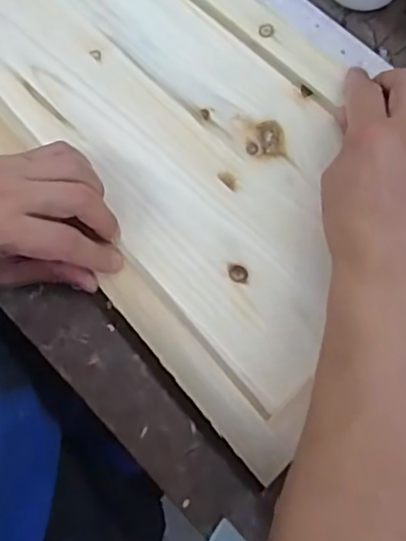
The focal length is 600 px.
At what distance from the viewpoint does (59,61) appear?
0.448 metres

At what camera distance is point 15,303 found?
44.6cm

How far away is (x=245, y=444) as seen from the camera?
41.3 cm

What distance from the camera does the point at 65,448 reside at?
0.523m

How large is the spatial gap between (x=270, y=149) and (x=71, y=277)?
6.67 inches

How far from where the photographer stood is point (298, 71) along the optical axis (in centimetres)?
43.3

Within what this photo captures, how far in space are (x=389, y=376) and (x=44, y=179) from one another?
23.8cm

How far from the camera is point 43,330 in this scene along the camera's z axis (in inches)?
17.46

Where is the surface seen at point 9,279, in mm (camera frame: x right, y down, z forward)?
(-131, 3, 414)

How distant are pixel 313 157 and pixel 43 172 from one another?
19.2 cm

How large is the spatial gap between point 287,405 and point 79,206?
0.627 feet

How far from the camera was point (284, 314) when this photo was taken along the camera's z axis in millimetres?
427

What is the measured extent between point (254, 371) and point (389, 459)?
0.428 feet

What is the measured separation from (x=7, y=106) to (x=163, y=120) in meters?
0.120

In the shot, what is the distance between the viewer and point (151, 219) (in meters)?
0.435

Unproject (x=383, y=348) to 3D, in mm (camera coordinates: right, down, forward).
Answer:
(97, 39, 328)

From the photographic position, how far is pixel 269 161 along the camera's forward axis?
0.435 metres

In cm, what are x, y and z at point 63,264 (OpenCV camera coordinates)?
(-9.5, -0.7, 41.1)
